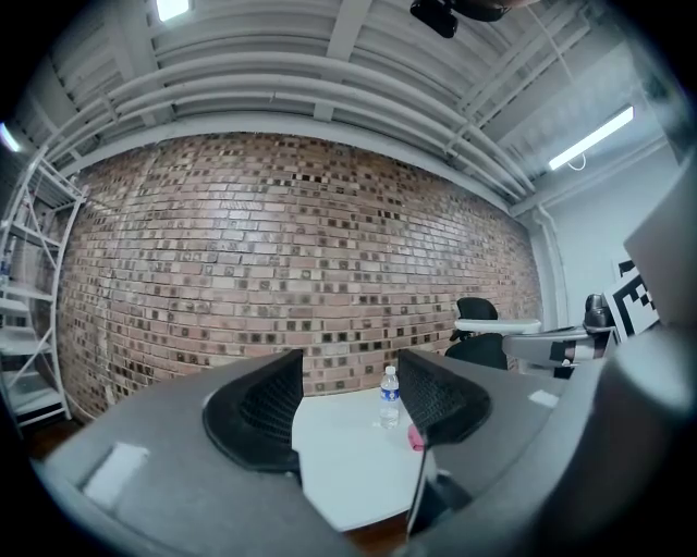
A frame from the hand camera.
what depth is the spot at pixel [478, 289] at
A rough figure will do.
1121mm
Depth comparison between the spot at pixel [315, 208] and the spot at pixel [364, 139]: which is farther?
the spot at pixel [364, 139]
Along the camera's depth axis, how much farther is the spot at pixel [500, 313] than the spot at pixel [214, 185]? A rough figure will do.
486mm
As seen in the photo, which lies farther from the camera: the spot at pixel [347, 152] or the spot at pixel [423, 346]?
the spot at pixel [347, 152]
